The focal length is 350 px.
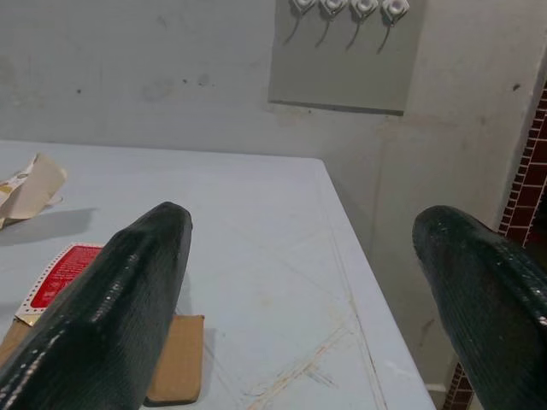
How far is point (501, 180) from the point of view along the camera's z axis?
792 millimetres

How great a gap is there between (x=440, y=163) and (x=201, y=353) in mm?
755

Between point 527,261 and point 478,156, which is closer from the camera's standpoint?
point 527,261

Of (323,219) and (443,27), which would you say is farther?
(443,27)

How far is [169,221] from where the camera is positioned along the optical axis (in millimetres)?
85

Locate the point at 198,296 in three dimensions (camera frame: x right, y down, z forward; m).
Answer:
(-0.055, 0.074, 0.264)

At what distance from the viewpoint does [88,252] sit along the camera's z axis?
274 millimetres

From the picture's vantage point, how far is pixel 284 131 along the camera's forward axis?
79.2 cm

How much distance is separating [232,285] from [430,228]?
212 millimetres

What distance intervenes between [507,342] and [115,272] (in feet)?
0.244

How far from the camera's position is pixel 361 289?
0.290 m

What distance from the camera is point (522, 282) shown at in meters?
0.063

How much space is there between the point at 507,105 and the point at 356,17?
385 millimetres

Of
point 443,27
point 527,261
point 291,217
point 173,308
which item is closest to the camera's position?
point 527,261

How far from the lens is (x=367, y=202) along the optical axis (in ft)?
2.710

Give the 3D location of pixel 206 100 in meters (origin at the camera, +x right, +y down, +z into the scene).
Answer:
(-0.144, -0.227, 0.781)

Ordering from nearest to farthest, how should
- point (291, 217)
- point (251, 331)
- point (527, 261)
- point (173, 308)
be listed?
point (527, 261)
point (173, 308)
point (251, 331)
point (291, 217)

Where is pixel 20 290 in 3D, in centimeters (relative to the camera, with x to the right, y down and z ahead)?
(-18.5, 6.7, 25.5)

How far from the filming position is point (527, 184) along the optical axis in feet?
2.495

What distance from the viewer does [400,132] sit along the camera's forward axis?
778 mm

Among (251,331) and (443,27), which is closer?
(251,331)

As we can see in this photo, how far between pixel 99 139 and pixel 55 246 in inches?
23.17

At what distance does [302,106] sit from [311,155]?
113 millimetres
